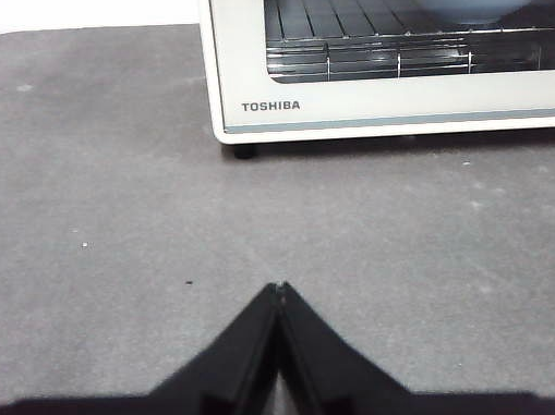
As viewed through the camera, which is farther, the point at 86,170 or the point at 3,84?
the point at 3,84

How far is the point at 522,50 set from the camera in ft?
1.103

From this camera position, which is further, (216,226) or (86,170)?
(86,170)

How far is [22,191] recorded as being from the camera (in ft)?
1.215

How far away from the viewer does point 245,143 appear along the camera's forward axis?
0.365 meters

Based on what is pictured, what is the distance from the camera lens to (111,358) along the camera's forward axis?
24.7 centimetres

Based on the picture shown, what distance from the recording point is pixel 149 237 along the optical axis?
0.321 metres

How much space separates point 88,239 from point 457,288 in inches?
8.98

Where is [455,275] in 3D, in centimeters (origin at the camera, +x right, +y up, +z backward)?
(10.2, -3.9, -28.6)

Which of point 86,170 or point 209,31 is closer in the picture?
point 209,31

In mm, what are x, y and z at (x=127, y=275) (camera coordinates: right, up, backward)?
(-89, -40, -295)

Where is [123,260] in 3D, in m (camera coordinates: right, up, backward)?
(-0.094, -0.033, -0.304)

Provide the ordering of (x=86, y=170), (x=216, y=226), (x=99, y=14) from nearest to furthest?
1. (x=216, y=226)
2. (x=86, y=170)
3. (x=99, y=14)

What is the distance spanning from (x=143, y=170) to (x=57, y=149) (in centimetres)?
8.8

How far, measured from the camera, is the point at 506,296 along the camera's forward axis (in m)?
0.271

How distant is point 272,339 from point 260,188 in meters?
0.258

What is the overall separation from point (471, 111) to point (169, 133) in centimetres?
24.8

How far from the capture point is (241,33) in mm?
319

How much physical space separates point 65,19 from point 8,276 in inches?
20.62

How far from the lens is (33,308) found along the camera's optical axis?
0.275m

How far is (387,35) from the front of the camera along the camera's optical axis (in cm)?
32.7

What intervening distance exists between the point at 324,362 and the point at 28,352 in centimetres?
21.6

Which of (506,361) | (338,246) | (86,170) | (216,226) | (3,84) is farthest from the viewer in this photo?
(3,84)
